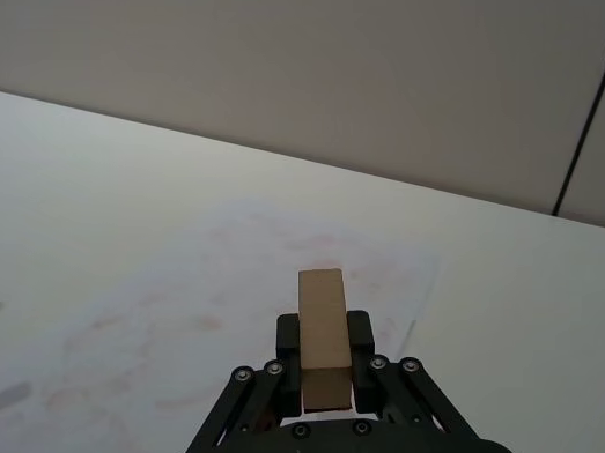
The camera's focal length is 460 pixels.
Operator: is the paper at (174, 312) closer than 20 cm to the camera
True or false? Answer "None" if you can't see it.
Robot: False
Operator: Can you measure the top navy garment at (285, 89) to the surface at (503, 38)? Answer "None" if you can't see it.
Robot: None
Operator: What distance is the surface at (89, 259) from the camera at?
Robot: 35.7 cm
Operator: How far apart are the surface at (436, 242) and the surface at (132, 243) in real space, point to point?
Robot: 24.9 cm
